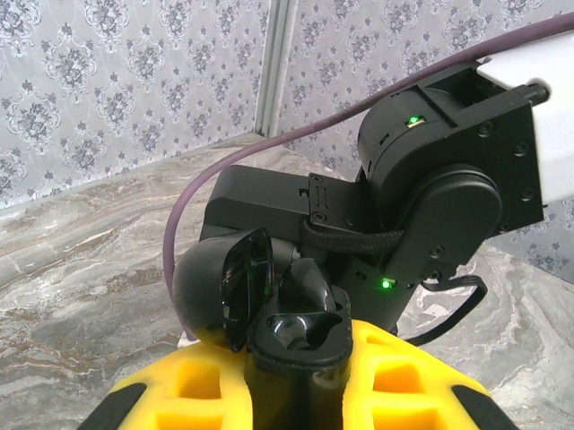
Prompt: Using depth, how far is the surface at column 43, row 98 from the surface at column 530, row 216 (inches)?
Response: about 21.4 inches

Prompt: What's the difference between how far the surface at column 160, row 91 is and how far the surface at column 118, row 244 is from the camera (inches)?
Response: about 6.0 inches

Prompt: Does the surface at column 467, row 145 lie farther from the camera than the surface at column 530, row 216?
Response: no

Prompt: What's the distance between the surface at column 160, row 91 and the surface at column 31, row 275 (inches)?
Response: about 14.1 inches

